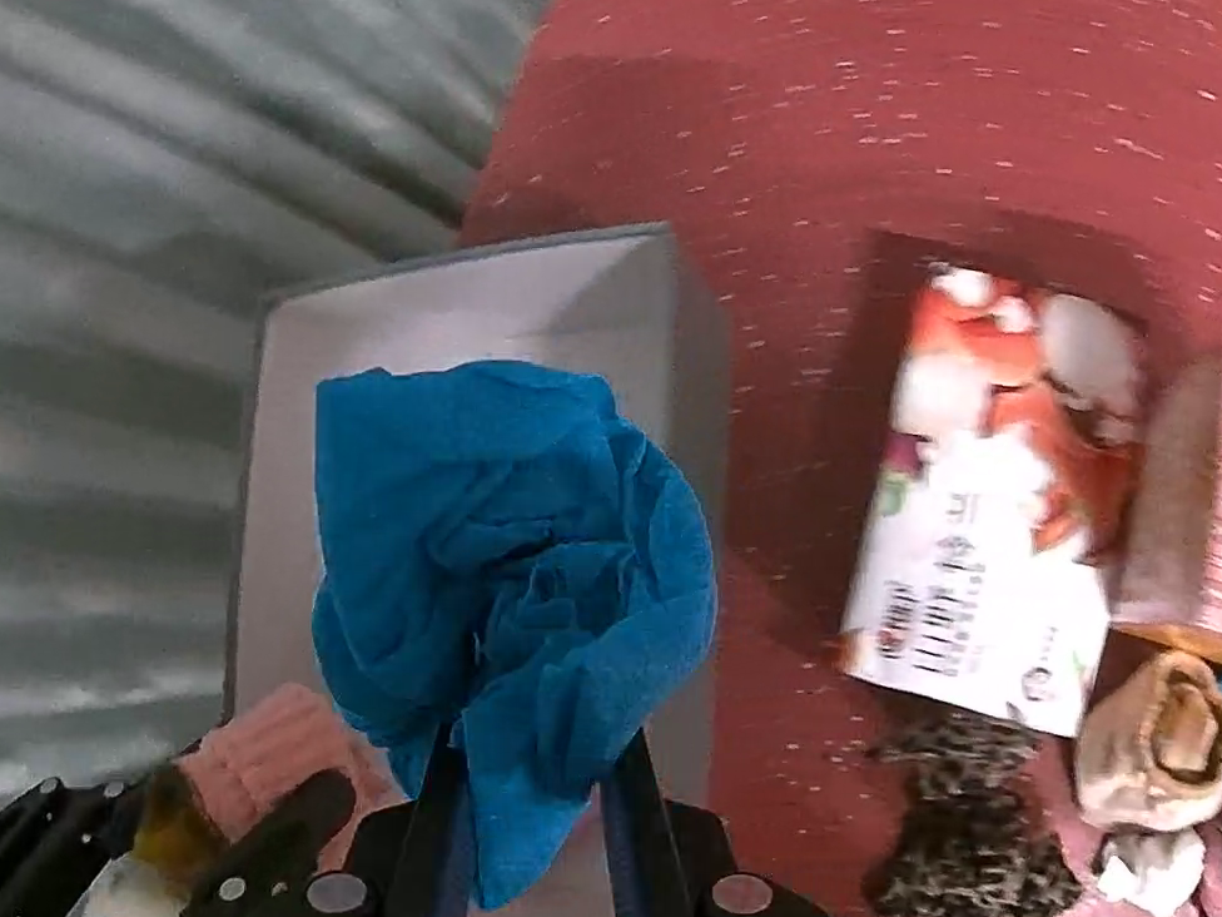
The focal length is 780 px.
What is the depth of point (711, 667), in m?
0.326
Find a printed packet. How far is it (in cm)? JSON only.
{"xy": [970, 544], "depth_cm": 22.7}
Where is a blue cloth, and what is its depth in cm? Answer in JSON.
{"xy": [507, 544], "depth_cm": 11.8}
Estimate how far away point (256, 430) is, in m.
0.346
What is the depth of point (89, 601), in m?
0.681
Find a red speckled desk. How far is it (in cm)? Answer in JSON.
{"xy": [970, 68], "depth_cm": 28.5}
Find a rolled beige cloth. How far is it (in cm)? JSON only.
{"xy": [1158, 743], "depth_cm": 19.2}
